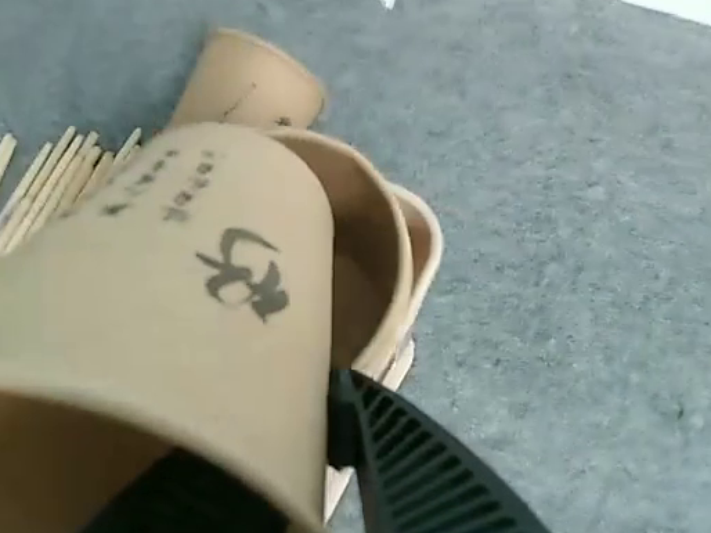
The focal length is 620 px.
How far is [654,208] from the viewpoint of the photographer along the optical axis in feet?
1.13

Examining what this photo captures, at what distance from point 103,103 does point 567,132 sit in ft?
0.90

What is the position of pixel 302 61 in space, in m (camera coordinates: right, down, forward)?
(-0.033, -0.125, 0.381)

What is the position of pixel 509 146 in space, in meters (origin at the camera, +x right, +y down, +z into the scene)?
(0.090, -0.070, 0.359)

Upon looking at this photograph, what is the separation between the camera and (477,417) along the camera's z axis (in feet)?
1.03

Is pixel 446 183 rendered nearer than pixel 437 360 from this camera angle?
No

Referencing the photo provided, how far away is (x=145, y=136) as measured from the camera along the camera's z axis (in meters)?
0.37

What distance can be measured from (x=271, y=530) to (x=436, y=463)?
27 millimetres

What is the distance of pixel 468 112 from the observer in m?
0.37

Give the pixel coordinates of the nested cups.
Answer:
(390, 252)

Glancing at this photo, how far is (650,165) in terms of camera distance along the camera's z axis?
0.35 m

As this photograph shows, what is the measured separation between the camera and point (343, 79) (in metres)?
0.38

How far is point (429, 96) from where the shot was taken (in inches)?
14.61

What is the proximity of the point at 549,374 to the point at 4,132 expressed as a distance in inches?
13.28

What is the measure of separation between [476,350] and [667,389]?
0.10 m

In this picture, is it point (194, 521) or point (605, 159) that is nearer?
point (194, 521)

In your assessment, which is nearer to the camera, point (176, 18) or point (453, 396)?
point (453, 396)

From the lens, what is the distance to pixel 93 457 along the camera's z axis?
0.13 m
